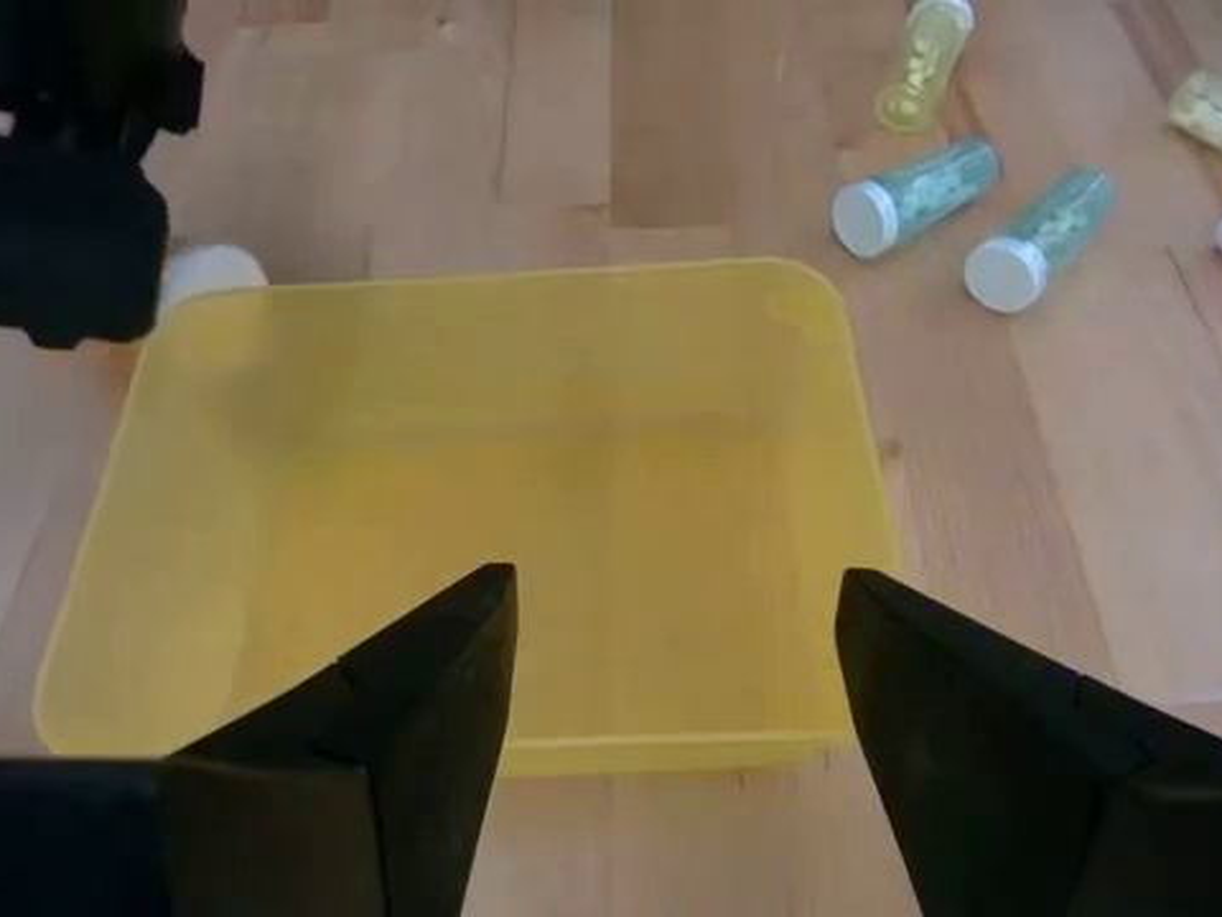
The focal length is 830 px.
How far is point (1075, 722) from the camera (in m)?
0.07
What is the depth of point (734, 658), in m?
0.24
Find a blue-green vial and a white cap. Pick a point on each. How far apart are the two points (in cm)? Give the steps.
Blue-green vial: pixel (889, 207), depth ~ 29.3 cm
White cap: pixel (1009, 271), depth ~ 28.3 cm
Gap in the image plane ~ 4.5 cm
Depth gap = 29.3 - 28.3 = 1.0 cm
Distance = sqrt(gap in the image plane**2 + depth gap**2) = sqrt(4.5**2 + 1.0**2) = 4.6 cm
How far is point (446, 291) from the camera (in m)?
0.23
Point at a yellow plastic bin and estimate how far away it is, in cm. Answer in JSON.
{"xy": [589, 424], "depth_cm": 27.5}
